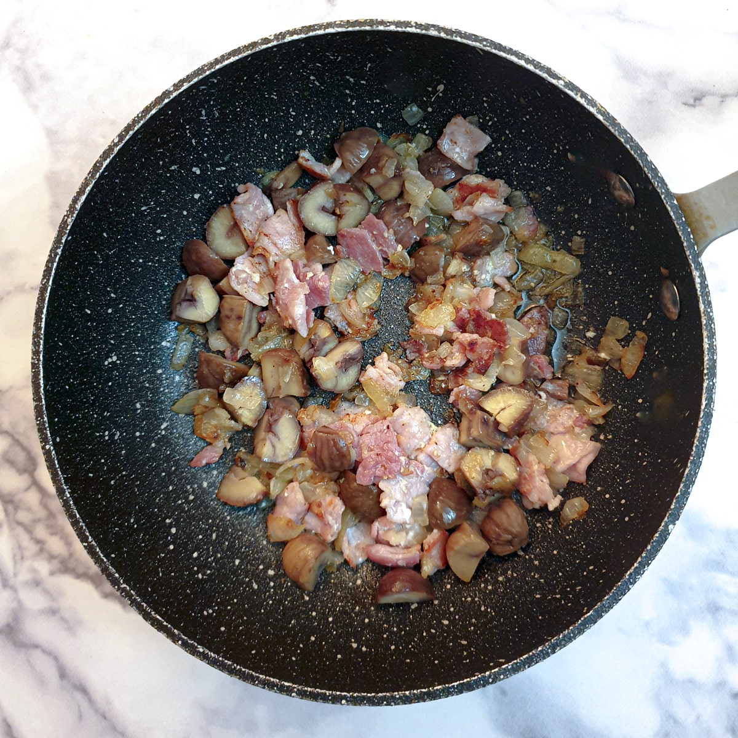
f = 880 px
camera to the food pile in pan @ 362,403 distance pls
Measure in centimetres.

40.5 centimetres.

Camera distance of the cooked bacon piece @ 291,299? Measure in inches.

15.2 inches.

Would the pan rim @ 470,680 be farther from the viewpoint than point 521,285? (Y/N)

N.

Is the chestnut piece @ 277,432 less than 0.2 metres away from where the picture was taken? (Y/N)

N.

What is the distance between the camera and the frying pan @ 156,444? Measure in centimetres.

39.0 centimetres.

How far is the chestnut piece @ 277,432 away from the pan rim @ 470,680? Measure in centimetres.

13.2 centimetres.

